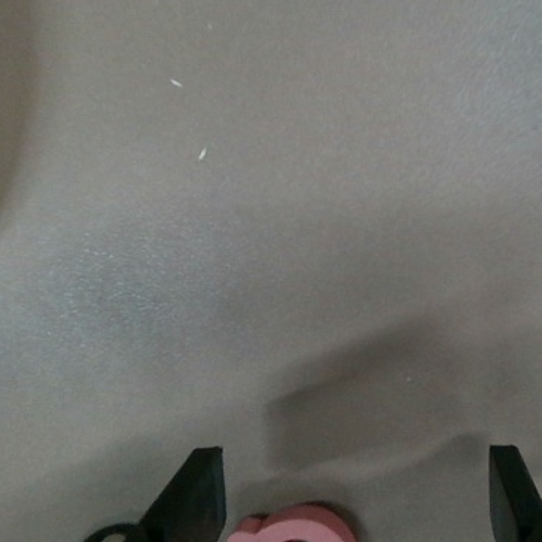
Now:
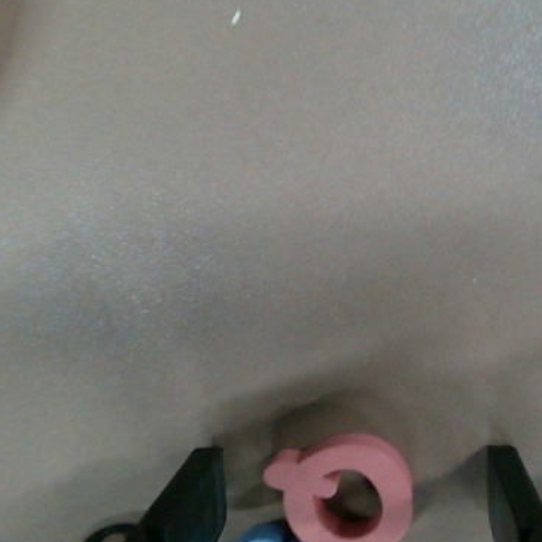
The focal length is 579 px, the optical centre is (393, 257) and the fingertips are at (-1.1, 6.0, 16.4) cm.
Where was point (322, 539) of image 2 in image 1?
out of view
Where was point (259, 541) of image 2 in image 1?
out of view
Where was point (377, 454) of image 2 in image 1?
[325, 528]
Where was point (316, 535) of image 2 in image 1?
out of view
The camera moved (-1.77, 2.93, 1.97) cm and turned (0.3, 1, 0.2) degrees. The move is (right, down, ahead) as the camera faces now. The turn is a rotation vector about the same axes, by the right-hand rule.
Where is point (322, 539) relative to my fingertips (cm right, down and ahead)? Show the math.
Match in image 1: out of view, so can't triangulate
Depth by eye ~ 14.4 cm
Right of the camera = (x - centre x) * depth / focal length = (322 - 393) * 14.4 / 579 = -1.8 cm
Down from the camera = (y - centre y) * depth / focal length = (539 - 257) * 14.4 / 579 = 7.0 cm
Offset = (right, down, depth) - fingertips = (-1.8, 7.0, 14.4) - (-1.1, 6.0, 16.4) = (-0.7, 1.0, -2.0) cm
Would closing now pinch that exact spot? yes
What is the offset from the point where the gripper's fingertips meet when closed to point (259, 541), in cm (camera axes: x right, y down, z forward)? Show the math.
Match in image 1: out of view, so can't triangulate
Depth by eye ~ 14.7 cm
Right of the camera = (x - centre x) * depth / focal length = (259 - 393) * 14.7 / 579 = -3.4 cm
Down from the camera = (y - centre y) * depth / focal length = (541 - 257) * 14.7 / 579 = 7.2 cm
Offset = (right, down, depth) - fingertips = (-3.4, 7.2, 14.7) - (-1.1, 6.0, 16.4) = (-2.3, 1.2, -1.7) cm
Would closing now pinch that exact spot? maybe
